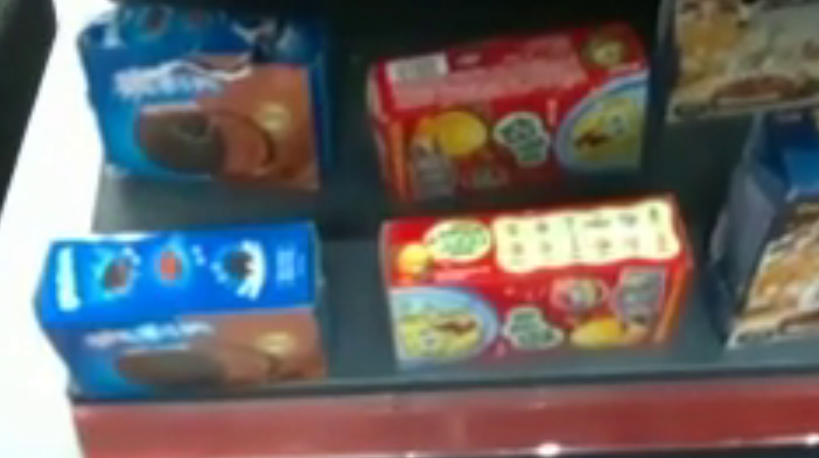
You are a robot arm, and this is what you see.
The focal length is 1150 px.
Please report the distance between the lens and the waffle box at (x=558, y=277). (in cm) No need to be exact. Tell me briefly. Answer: That's 56 cm.
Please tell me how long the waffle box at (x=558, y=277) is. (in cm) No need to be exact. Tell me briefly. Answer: It's 15 cm long.
